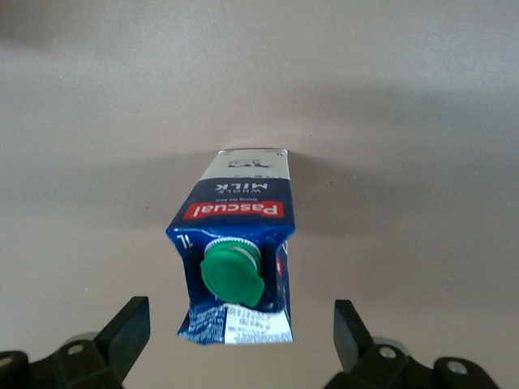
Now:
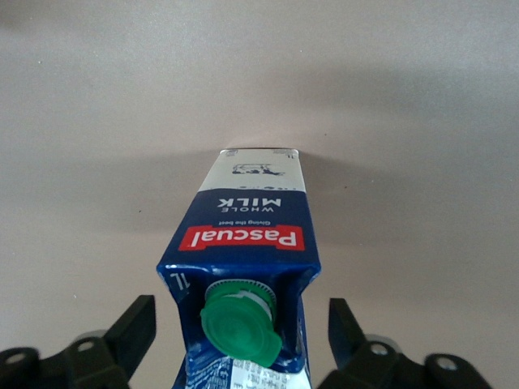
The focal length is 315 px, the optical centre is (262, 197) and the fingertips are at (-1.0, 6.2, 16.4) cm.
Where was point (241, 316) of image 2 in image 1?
[232, 264]
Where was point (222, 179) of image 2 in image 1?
[219, 171]
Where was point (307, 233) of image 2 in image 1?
[287, 206]
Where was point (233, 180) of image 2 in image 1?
[229, 171]
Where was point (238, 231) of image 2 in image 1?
[231, 205]
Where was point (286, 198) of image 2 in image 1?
[272, 183]
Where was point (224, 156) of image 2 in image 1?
[221, 155]
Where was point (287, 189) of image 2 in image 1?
[273, 177]
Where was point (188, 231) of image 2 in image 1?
[191, 206]
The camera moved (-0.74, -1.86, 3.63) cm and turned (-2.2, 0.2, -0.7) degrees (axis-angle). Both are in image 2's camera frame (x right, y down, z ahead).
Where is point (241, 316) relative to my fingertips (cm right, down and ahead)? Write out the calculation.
Same point in image 1: (232, 264)
Lens distortion: small
Corrected for the turn = (232, 264) rotated by (2.2, -0.2, 0.7) degrees = (230, 251)
Shift in y = 251 - 316 = -65 px
Pixels from centre = 251 - 197 = 54 px
Depth = (focal length * move down - pixels from centre * move ahead) / shift = (315 * (-1.86) - 54 * 3.63) / (-65) = (-585.9 - 196.02) / (-65) = -781.92 / (-65) = 12.0 cm
Right of the camera = (x - centre x) * depth / focal length = (241 - 262) * 12.0 / 315 = -0.8 cm
Down from the camera = (y - centre y) * depth / focal length = (316 - 197) * 12.0 / 315 = 4.5 cm
Offset = (right, down, depth) - fingertips = (-0.8, 4.5, 12.0) - (-1.0, 6.2, 16.4) = (0.2, -1.7, -4.4) cm
Between the fingers? no
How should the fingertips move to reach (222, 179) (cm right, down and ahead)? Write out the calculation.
Same point in image 1: (219, 171)
Lens distortion: small
Corrected for the turn = (219, 171) rotated by (2.2, -0.2, 0.7) degrees = (218, 158)
Shift in y = 158 - 179 = -21 px
Pixels from centre = 158 - 197 = -39 px
Depth = (focal length * move down - pixels from centre * move ahead) / shift = (315 * (-1.86) - (-39) * 3.63) / (-21) = (-585.9 - (-141.57)) / (-21) = -444.33 / (-21) = 21.2 cm
Right of the camera = (x - centre x) * depth / focal length = (222 - 262) * 21.2 / 315 = -2.7 cm
Down from the camera = (y - centre y) * depth / focal length = (179 - 197) * 21.2 / 315 = -1.2 cm
Offset = (right, down, depth) - fingertips = (-2.7, -1.2, 21.2) - (-1.0, 6.2, 16.4) = (-1.7, -7.4, 4.8) cm
Between the fingers? no
